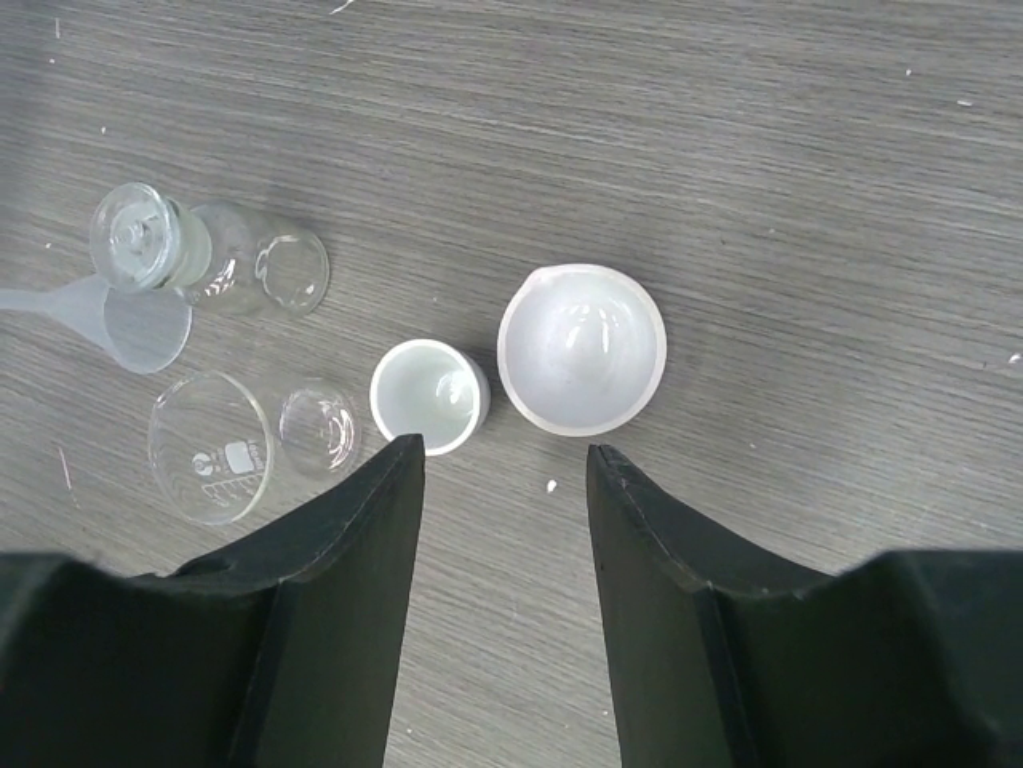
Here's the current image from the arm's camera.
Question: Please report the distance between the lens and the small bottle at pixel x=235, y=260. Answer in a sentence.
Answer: The small bottle at pixel x=235, y=260 lies at roughly 24.1 centimeters from the camera.

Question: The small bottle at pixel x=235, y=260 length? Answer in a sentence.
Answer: Measured along its longest side, the small bottle at pixel x=235, y=260 is about 9.5 centimeters.

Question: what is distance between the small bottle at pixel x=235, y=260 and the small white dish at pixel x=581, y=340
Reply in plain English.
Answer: Straight-line distance, the small bottle at pixel x=235, y=260 to the small white dish at pixel x=581, y=340: 13.8 centimeters.

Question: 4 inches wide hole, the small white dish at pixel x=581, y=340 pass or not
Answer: Yep

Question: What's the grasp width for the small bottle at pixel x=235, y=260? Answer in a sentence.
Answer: In reality, the small bottle at pixel x=235, y=260 is 4.1 centimeters wide.

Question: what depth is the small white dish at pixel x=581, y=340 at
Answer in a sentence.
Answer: The small white dish at pixel x=581, y=340 has a depth from the camera of 24.8 centimeters.

